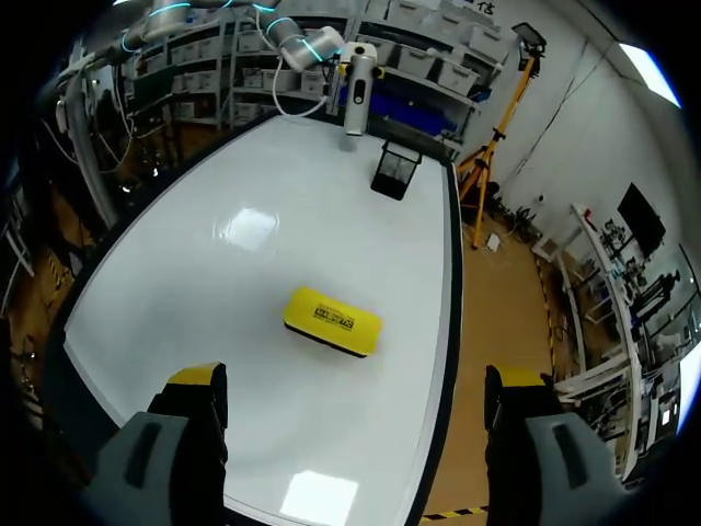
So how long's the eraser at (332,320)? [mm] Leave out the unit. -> 112
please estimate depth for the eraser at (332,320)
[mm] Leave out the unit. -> 257
